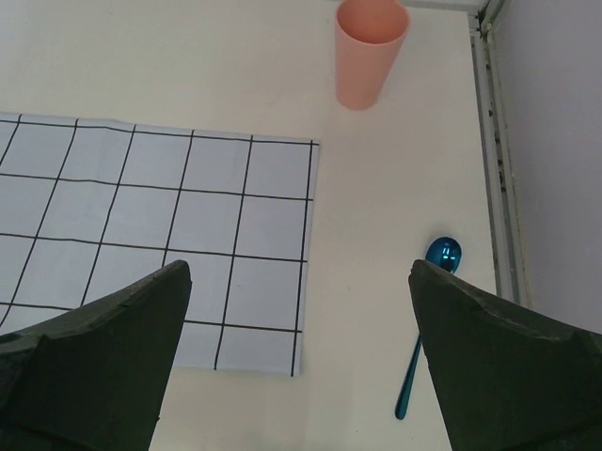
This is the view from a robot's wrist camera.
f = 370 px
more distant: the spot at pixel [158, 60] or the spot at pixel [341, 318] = The spot at pixel [158, 60].
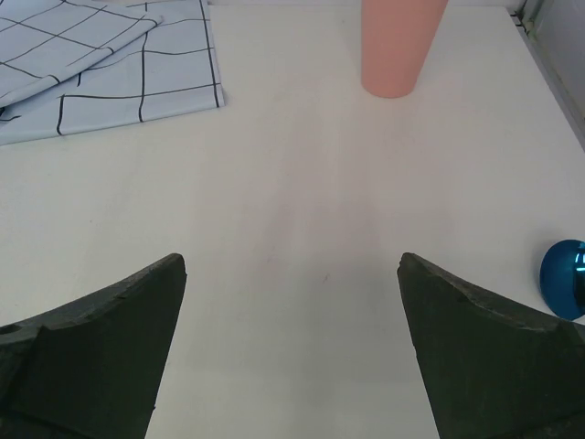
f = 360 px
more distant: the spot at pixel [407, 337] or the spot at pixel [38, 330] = The spot at pixel [407, 337].
